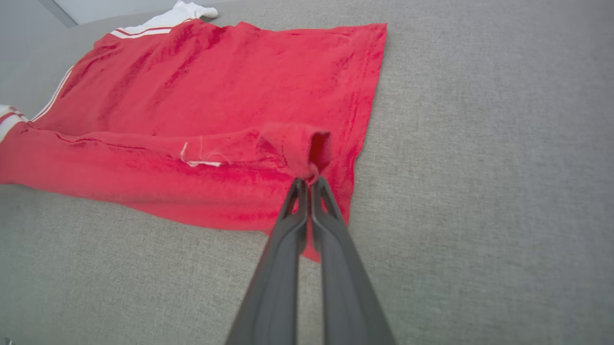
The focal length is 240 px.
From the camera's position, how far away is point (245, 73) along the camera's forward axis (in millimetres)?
257

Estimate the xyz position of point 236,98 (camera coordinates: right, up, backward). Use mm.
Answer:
(-71, 73, -241)

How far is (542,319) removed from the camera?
12.9 centimetres

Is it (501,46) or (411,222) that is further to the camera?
(501,46)

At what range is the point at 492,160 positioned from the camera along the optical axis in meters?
0.171

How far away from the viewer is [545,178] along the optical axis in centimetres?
16.0

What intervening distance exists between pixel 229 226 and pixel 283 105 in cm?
12.0

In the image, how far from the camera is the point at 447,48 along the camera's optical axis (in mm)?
231

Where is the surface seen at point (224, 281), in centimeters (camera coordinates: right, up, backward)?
(-5.9, -8.1, -16.9)

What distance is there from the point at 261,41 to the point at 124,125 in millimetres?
179

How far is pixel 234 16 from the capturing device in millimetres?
344

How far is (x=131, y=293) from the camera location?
18.1 cm

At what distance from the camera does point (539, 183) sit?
0.522ft

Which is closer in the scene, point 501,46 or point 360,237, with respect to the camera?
point 360,237

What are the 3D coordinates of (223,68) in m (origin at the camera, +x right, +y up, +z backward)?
(-0.093, 0.114, -0.263)

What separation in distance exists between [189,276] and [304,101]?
0.574 ft

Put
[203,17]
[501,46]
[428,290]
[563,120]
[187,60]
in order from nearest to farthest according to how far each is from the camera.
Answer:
[428,290], [563,120], [501,46], [187,60], [203,17]

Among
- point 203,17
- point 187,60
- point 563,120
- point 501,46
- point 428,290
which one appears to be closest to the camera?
point 428,290

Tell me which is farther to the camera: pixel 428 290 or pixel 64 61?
pixel 64 61

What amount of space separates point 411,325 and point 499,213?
9.3cm

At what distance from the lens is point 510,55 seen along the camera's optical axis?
0.706 feet

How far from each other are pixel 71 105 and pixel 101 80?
0.048 m

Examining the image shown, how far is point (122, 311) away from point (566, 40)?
468mm
